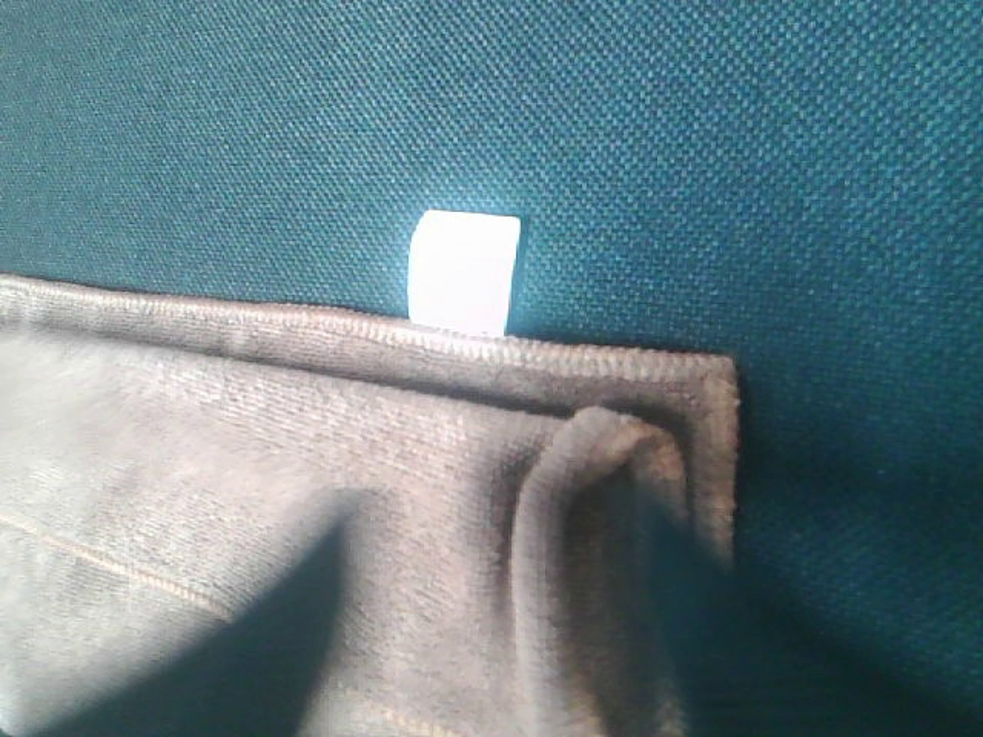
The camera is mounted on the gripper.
fingertip plane to the tag seen at column 466, row 271 - 5.5 centimeters
Vertical direction from the tool axis to the tag seen at column 466, row 271 in wrist view - up
the tag seen at column 466, row 271 lateral displacement from the jaws - left: 0.4 centimeters
